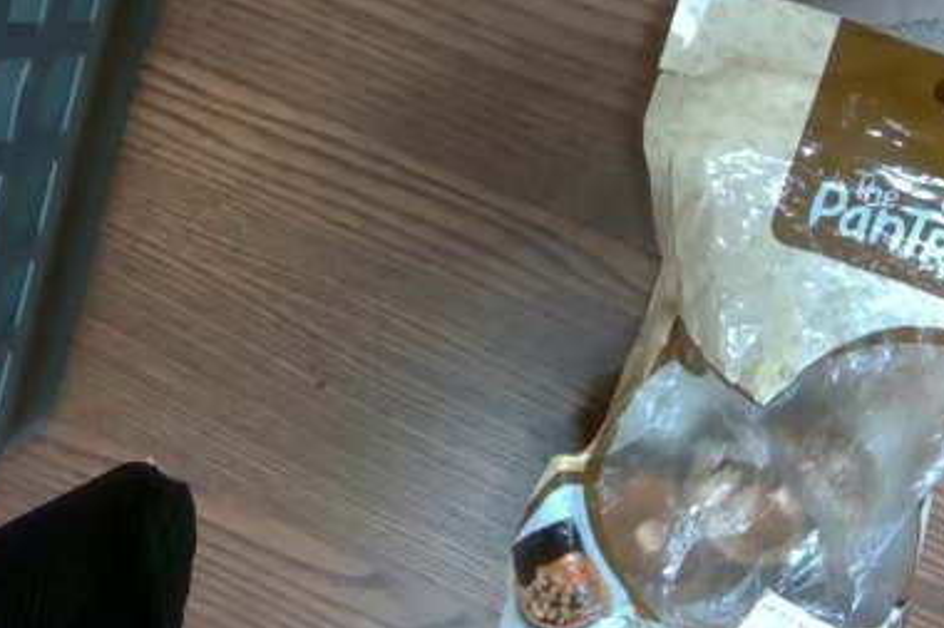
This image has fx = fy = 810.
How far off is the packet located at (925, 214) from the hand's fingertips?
6.1 in.
